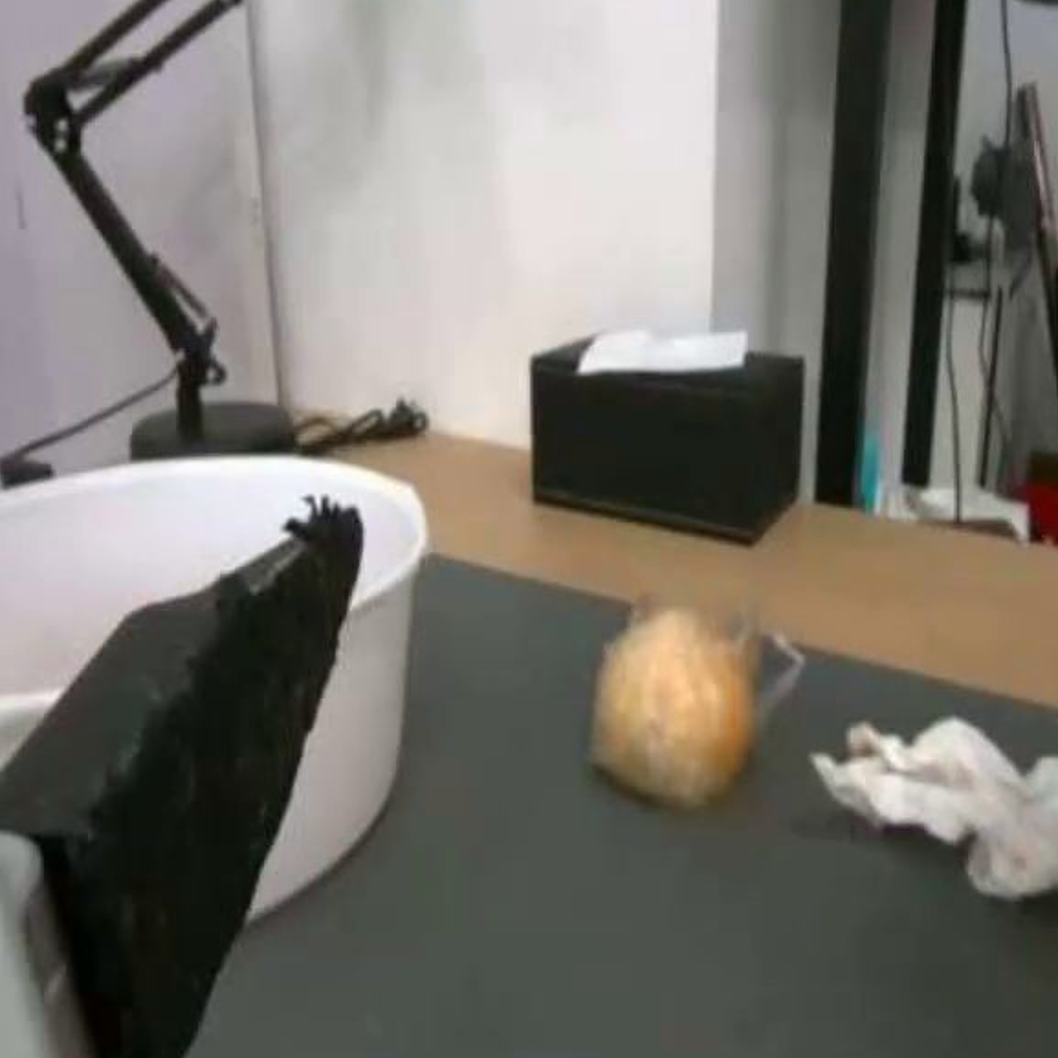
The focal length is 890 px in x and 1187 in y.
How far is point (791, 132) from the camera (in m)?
0.912
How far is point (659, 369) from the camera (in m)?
0.685
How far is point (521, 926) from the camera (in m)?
0.350
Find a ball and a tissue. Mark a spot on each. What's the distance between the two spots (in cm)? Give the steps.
Ball: pixel (675, 701), depth ≈ 39.7 cm
Tissue: pixel (974, 794), depth ≈ 38.3 cm
Offset across the image ≈ 13.2 cm
Depth offset = 39.7 - 38.3 = 1.4 cm
Total distance = √(offset across the image² + depth offset²) = √(13.2² + 1.4²) = 13.3 cm
